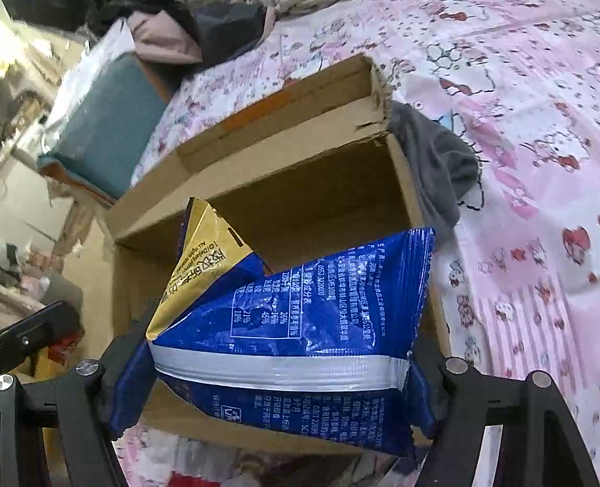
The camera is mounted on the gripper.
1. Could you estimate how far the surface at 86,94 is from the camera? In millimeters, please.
562 mm
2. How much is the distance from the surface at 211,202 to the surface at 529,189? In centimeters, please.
29 cm
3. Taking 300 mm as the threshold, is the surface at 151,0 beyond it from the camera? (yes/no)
Yes
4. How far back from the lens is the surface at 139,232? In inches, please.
11 in
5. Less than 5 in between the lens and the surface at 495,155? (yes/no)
No
